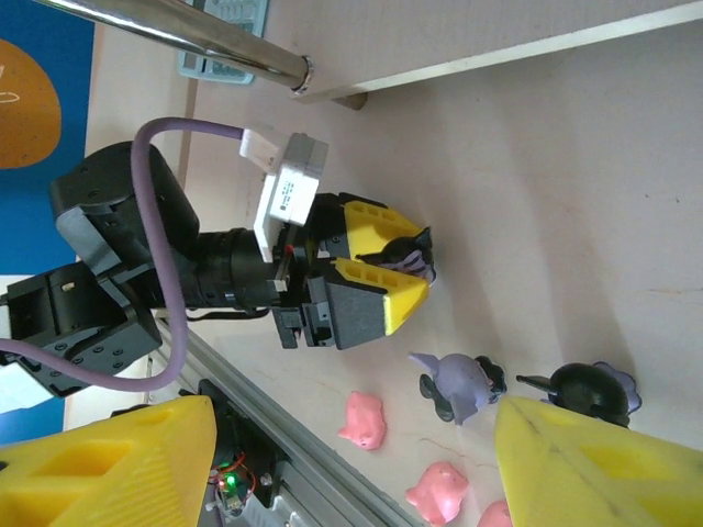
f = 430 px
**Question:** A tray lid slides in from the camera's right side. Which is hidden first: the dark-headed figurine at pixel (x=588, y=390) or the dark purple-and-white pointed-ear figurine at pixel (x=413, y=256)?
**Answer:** The dark-headed figurine.

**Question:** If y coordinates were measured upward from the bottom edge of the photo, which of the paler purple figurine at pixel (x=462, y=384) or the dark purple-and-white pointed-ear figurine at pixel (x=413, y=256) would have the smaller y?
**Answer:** The paler purple figurine.

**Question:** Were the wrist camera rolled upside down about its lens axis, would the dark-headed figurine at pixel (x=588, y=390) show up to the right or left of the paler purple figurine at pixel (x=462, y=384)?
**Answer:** Left.

